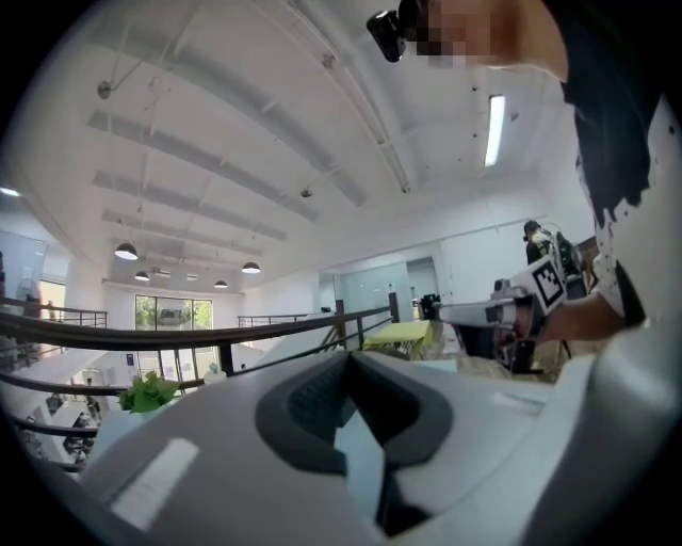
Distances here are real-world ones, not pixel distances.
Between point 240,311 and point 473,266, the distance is 26.8 ft.
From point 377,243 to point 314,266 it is 6.1 ft.
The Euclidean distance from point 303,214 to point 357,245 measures 5.6 ft.
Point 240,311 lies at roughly 20.4 ft from the camera.
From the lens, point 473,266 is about 8.6 ft away.
